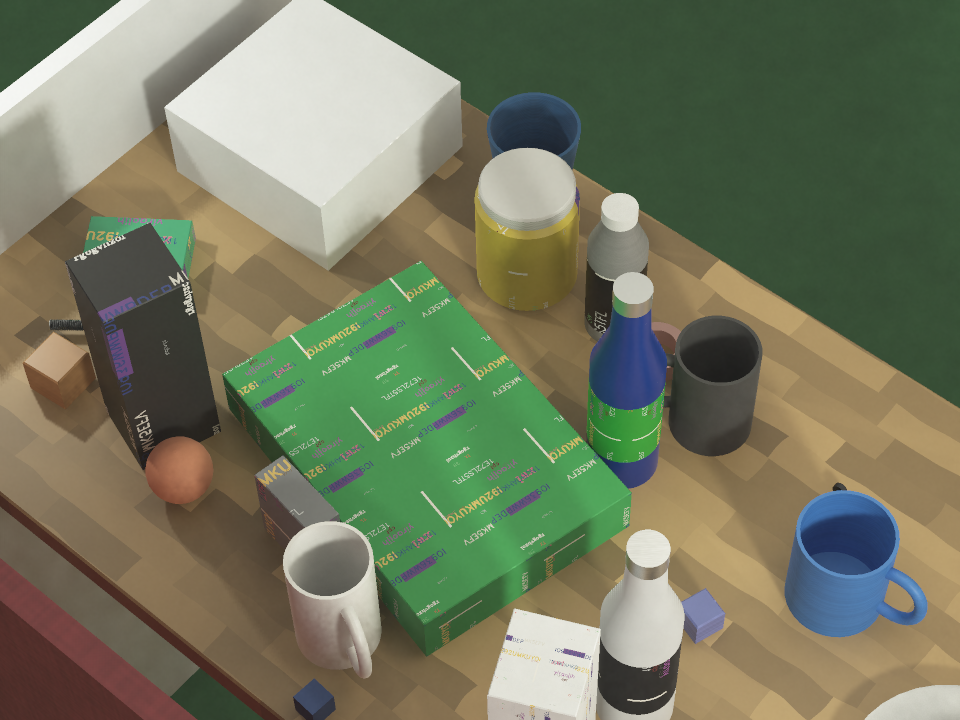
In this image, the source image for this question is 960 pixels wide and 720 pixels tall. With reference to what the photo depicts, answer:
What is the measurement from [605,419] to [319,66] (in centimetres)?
45.8

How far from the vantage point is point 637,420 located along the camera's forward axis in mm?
1681

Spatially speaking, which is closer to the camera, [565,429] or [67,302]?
[565,429]

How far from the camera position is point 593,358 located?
165.9 cm

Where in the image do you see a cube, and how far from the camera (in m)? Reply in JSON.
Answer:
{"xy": [702, 616], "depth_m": 1.661}

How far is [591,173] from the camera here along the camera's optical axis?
3.170m

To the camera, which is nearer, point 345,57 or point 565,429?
point 565,429

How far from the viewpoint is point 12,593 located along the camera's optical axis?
1.297 m

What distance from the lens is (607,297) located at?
1792 mm

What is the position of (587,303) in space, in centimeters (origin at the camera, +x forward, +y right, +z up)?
(182.4, 9.1, 4.8)

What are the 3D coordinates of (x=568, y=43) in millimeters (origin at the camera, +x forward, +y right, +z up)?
(3325, 137, 490)

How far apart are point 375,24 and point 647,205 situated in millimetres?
552

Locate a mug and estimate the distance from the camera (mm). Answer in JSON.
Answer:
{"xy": [340, 617], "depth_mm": 1603}

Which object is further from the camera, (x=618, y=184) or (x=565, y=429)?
(x=618, y=184)

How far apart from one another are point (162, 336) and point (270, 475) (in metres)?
0.137

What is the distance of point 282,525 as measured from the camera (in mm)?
1696

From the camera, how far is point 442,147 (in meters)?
1.949

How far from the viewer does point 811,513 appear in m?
1.654

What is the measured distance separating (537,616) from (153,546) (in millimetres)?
399
